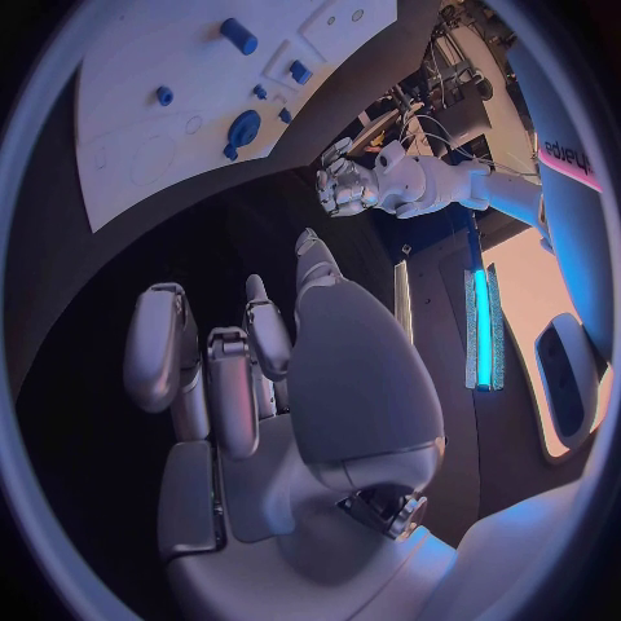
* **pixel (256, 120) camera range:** 0.21 metres.
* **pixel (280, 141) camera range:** 0.36 metres.
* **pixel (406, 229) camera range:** 2.72 metres.
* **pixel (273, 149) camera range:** 0.37 metres.
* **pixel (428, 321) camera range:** 1.79 metres.
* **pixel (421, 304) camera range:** 2.04 metres.
